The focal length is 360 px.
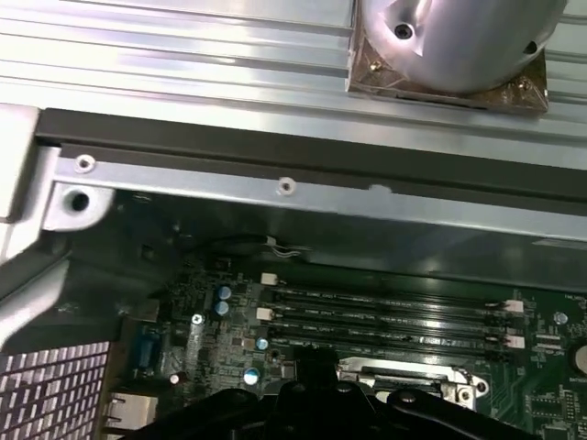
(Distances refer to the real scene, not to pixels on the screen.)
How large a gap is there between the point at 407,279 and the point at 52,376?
19.5cm

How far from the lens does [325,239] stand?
18.3 centimetres

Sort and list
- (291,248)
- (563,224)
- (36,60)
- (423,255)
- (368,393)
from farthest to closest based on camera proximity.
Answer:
(36,60), (291,248), (423,255), (368,393), (563,224)

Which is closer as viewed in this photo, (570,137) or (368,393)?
(368,393)

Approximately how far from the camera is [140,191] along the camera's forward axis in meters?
0.089

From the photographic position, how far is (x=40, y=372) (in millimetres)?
134

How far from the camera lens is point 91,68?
0.922ft

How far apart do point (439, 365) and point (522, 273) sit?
0.242 ft

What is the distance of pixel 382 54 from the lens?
0.289m

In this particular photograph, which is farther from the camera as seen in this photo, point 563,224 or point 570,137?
point 570,137

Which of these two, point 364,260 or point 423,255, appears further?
point 364,260

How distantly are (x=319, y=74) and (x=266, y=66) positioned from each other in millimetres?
44

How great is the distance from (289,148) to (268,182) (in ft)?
0.033

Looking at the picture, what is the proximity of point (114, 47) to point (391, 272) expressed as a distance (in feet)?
0.902

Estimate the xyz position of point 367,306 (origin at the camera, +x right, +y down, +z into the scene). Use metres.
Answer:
(0.047, 0.052, 0.230)

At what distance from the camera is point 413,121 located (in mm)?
284

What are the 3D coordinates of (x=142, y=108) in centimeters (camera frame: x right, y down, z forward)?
(-11.5, -8.8, 27.4)

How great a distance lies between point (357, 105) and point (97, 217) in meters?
0.237

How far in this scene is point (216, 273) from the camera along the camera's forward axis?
0.767 feet

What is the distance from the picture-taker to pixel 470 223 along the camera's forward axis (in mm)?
89

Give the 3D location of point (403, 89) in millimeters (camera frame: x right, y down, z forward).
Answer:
(87, -107, 285)

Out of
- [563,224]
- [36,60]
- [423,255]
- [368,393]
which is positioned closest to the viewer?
[563,224]

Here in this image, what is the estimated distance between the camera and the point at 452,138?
0.281 m
